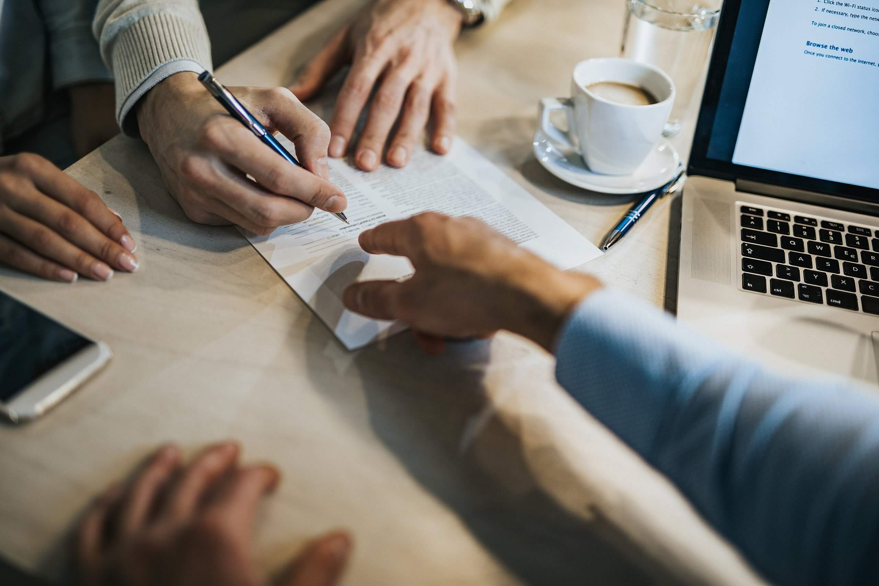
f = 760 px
Q1. How far does the blue ballpoint pen seen at column 250, row 121 extend at its longest?
A1. 150mm

Q2. Find the real distance, not the image one, between the white saucer seen at column 606, row 183 and the white coffee cup seen at column 609, row 118.
A2. 60mm

Q3. How about the white coffee cup, does it exceed 130mm across? (yes/no)
A3. no

Q4. Check the length of the white saucer.
A4. 120mm

Q5. How wide is the blue ballpoint pen seen at column 250, row 121 from the gripper's point of view?
A5. 8mm

